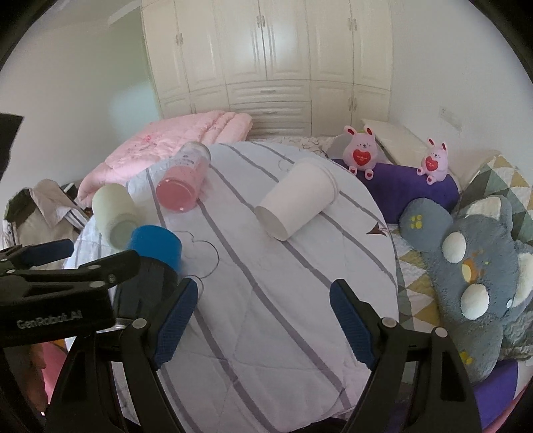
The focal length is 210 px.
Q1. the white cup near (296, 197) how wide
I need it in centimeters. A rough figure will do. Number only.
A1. 6

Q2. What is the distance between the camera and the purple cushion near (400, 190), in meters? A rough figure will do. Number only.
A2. 0.56

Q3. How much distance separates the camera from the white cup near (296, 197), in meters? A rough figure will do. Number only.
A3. 0.22

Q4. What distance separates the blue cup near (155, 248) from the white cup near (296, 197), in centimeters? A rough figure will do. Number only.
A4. 16

